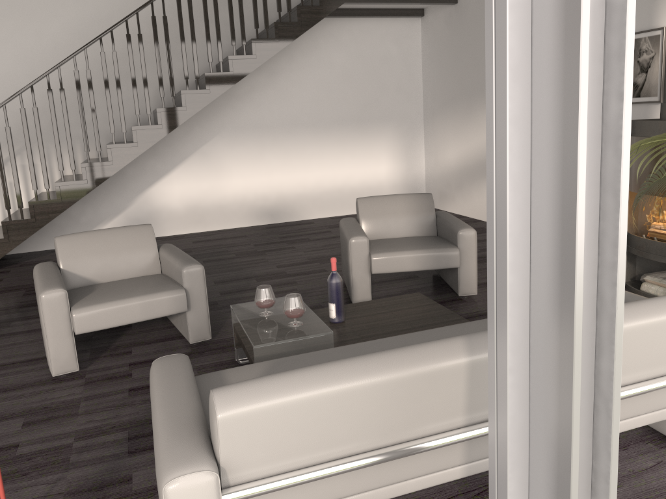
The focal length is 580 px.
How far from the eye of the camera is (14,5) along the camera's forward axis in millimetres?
6497

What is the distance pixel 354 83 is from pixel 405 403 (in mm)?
6769

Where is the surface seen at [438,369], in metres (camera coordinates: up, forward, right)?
(-0.40, 1.63, 0.30)

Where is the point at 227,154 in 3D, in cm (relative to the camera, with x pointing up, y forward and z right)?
(95, 754, -137)

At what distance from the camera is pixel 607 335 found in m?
1.14

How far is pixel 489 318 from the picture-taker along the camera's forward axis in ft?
4.11

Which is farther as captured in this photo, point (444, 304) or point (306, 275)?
point (306, 275)

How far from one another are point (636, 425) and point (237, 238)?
17.8 ft

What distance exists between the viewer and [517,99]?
3.64 feet

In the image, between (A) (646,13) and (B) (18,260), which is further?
(B) (18,260)

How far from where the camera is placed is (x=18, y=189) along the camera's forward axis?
5.92 meters

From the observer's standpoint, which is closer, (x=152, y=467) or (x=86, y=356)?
(x=152, y=467)

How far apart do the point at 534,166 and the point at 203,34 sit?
679 cm

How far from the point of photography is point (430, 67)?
800 cm

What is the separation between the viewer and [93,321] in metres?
3.27

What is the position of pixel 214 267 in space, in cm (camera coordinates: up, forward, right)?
(-40, 568, -116)

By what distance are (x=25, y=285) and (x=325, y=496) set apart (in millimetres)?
4680

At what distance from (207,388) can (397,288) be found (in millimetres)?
2662

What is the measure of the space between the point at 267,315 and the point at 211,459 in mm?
1620

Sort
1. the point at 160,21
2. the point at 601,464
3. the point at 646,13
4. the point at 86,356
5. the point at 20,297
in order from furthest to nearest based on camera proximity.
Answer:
the point at 160,21, the point at 20,297, the point at 646,13, the point at 86,356, the point at 601,464

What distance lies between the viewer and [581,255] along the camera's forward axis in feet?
3.47

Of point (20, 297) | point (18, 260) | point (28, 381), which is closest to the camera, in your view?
point (28, 381)

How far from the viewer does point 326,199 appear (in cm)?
808
